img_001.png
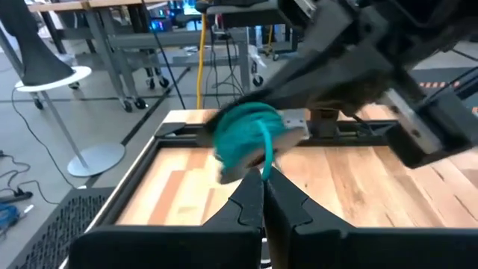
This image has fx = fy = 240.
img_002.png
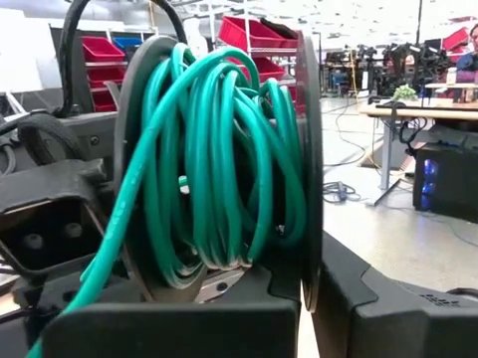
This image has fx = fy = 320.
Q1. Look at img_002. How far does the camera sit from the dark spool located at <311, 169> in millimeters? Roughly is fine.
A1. Approx. 78 millimeters.

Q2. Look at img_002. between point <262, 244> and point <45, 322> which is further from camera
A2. Point <45, 322>.

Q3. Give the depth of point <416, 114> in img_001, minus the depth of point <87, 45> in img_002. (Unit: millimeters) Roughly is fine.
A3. -3817 millimeters.

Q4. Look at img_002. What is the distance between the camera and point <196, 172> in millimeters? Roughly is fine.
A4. Approx. 90 millimeters.

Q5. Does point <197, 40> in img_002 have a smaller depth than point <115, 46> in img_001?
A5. No.

